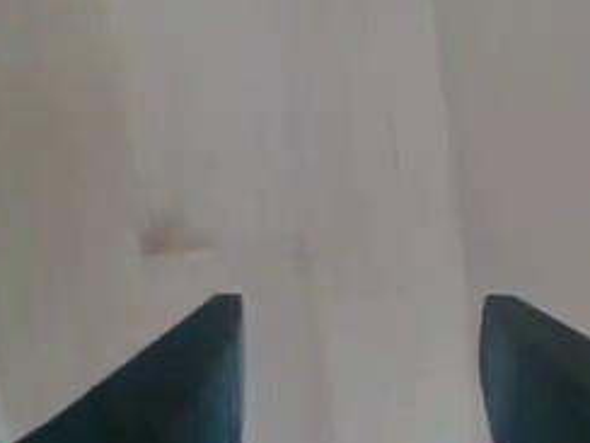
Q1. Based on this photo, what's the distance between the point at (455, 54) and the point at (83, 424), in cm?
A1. 19.2 centimetres

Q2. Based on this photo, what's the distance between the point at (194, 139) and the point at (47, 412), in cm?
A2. 9.1 centimetres

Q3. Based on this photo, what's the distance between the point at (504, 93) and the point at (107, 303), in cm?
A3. 13.3 centimetres

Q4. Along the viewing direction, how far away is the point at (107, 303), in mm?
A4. 227 millimetres

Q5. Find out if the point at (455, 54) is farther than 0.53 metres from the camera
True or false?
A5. False

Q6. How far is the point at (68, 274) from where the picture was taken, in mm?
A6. 223 millimetres

